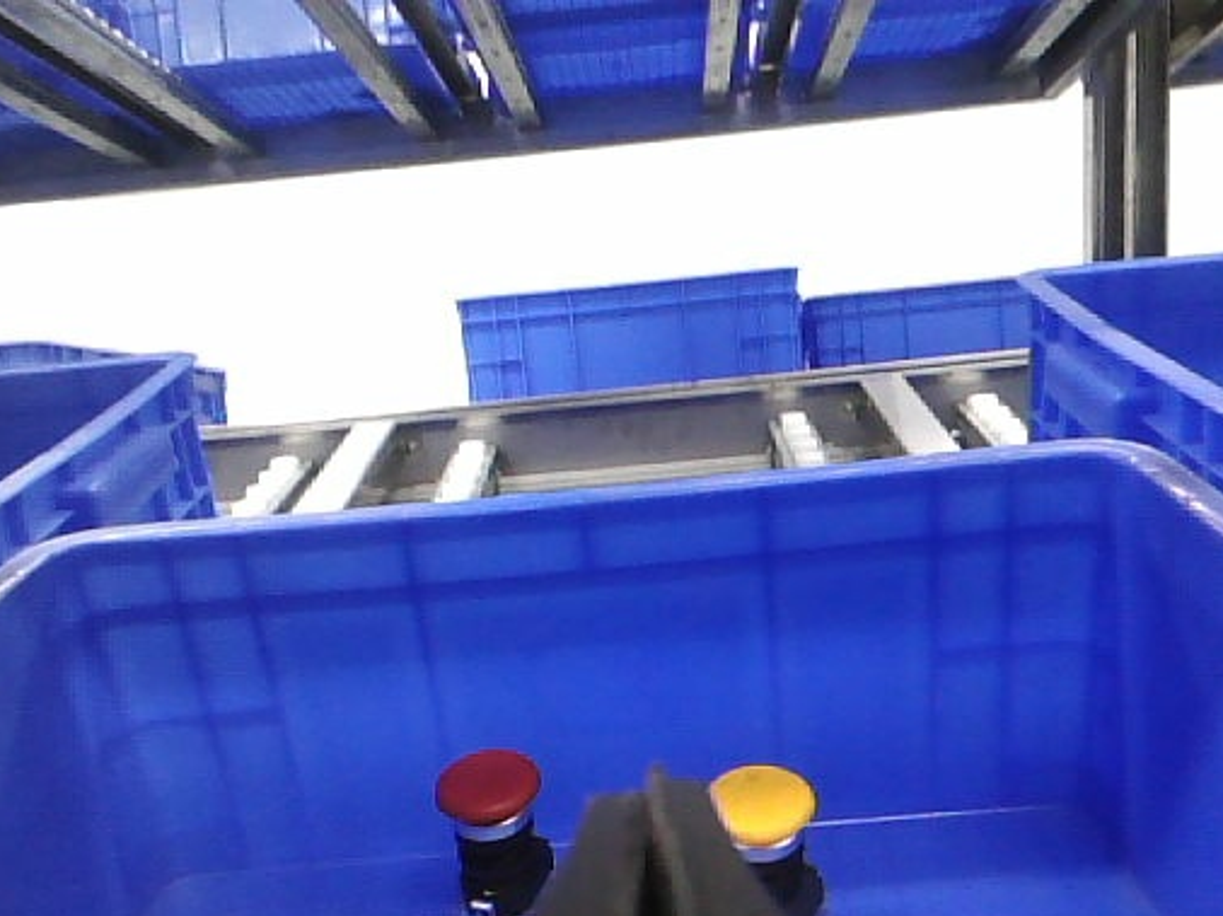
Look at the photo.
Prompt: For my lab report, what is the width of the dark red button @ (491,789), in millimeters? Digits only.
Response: 38

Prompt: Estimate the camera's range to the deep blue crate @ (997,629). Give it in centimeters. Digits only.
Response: 47.7

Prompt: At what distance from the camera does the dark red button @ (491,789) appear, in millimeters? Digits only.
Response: 434

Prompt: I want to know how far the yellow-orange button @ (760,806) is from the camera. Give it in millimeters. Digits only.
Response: 407

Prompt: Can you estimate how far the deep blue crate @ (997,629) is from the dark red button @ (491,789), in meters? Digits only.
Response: 0.209

